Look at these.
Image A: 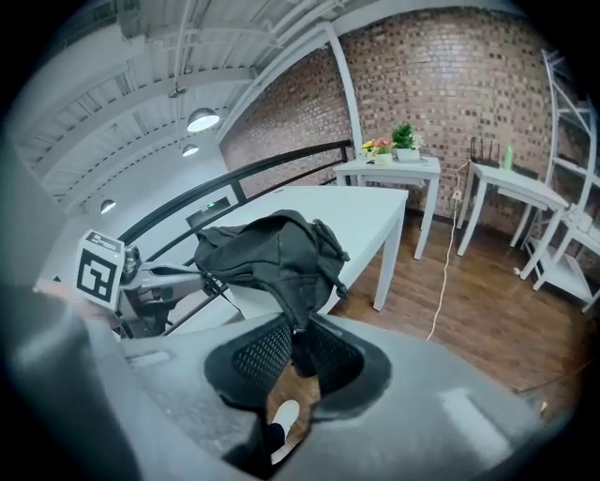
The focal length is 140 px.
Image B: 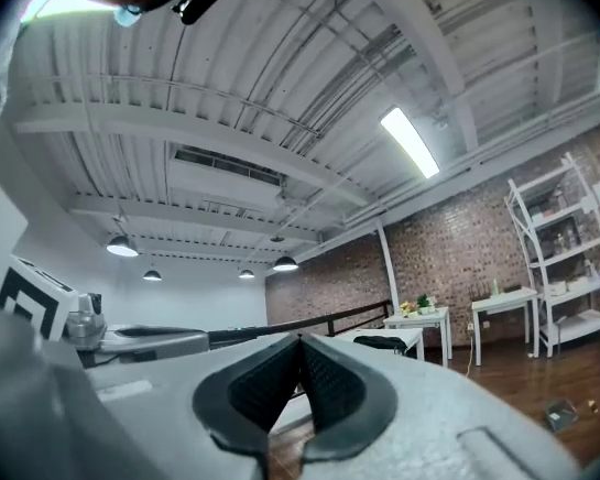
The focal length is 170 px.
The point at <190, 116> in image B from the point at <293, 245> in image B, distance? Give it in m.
4.47
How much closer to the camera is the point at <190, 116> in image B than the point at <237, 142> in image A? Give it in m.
2.18
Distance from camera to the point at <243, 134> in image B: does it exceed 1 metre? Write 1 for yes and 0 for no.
1
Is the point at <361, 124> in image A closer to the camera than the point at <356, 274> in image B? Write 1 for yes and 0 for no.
1
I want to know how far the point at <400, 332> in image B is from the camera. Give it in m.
1.30
